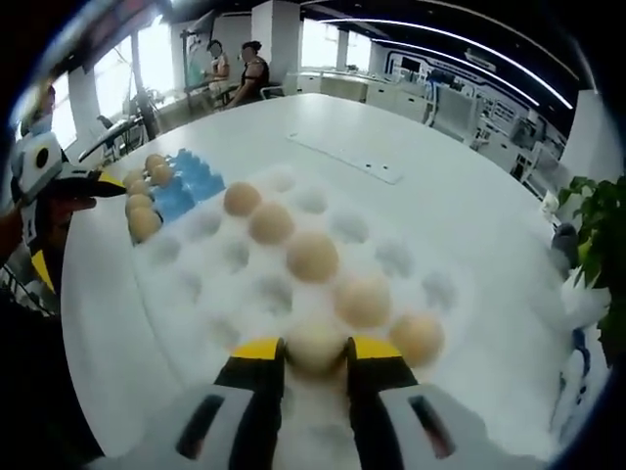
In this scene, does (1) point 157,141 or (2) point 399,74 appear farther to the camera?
(2) point 399,74

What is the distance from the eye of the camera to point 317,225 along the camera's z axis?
199 millimetres

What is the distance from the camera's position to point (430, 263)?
175mm

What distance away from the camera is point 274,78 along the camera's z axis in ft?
5.56

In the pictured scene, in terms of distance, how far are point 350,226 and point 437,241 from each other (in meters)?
0.13

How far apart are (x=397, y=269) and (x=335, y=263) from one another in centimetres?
5.7

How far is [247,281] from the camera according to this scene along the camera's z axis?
156 millimetres

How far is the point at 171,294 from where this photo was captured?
0.14 metres

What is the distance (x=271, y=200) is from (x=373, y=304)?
149mm

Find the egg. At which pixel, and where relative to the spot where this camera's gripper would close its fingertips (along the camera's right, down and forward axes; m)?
[315,343], offset (-0.011, 0.002, -0.022)

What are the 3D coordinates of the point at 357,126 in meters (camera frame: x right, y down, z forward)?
(0.120, -0.328, 0.515)

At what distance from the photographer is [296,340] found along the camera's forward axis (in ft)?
0.35

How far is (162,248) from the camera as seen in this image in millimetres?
169

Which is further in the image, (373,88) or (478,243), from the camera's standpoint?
(373,88)

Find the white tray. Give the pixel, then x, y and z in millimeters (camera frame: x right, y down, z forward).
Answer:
(196, 294), at (-97, 43, 144)

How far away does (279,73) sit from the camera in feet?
5.50

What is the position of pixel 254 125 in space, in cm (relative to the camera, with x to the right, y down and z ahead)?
(-16.9, -32.3, 49.3)

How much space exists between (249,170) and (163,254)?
0.21 m

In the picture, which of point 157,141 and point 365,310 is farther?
point 157,141
